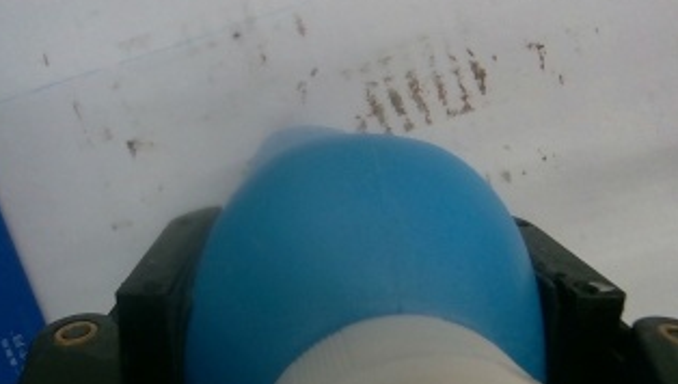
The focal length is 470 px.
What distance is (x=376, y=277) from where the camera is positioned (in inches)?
2.86

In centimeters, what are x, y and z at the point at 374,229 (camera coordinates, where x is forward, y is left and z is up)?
(7.8, -0.6, -0.6)

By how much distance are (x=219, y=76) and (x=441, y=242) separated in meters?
0.184

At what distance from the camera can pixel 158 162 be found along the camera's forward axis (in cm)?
23.3

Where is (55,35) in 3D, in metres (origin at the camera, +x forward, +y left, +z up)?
(0.220, 0.139, 0.077)

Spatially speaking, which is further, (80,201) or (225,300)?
(80,201)

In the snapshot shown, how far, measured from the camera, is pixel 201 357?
0.246 ft

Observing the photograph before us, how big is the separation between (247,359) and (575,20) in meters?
0.256

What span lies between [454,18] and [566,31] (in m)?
0.060

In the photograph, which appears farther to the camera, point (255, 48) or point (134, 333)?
point (255, 48)

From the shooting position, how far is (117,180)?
231 millimetres

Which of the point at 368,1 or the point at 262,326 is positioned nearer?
the point at 262,326

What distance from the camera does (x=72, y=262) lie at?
0.232 m

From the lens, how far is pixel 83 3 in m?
0.221

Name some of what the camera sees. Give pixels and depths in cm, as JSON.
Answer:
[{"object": "blue bottle", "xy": [372, 242], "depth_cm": 7.6}]

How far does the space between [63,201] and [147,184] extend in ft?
0.144

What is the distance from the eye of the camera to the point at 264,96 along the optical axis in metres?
0.237

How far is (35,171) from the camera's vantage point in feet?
0.738
